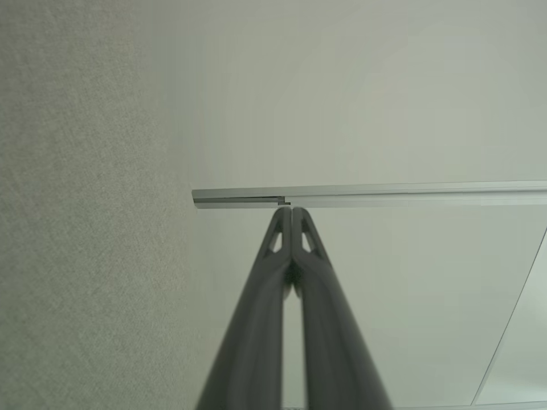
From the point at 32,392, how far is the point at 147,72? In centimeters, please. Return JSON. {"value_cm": 28.6}
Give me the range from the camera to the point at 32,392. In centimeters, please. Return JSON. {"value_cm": 16.6}
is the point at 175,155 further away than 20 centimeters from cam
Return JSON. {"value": true}
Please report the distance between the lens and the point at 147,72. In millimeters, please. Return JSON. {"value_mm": 302}
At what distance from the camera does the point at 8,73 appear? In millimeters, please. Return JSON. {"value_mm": 155}
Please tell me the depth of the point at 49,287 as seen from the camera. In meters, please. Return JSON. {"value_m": 0.180}
